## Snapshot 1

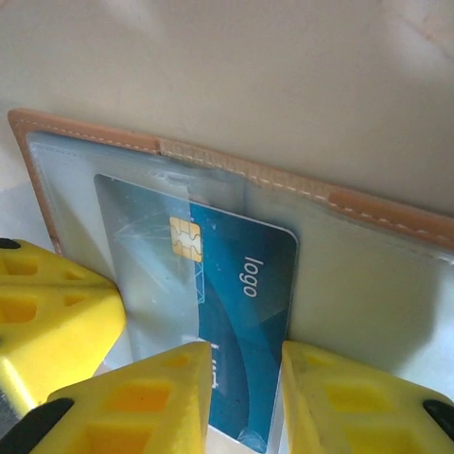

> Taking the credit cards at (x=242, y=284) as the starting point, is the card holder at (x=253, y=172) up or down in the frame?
Up.
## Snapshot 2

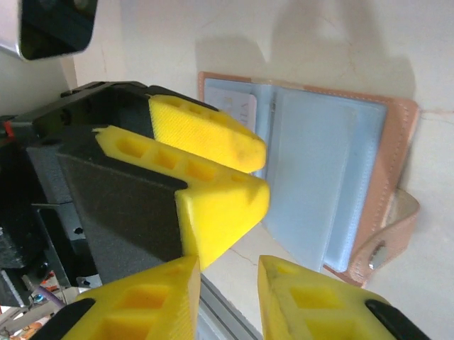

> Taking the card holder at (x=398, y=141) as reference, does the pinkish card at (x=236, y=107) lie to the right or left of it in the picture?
Left.
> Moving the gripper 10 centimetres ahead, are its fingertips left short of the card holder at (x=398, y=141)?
No.
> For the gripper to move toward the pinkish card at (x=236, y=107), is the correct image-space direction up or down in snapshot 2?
Up.
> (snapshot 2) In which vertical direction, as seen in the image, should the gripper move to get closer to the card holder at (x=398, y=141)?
Up.
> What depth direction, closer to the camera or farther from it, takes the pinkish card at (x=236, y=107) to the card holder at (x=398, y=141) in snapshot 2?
Closer.
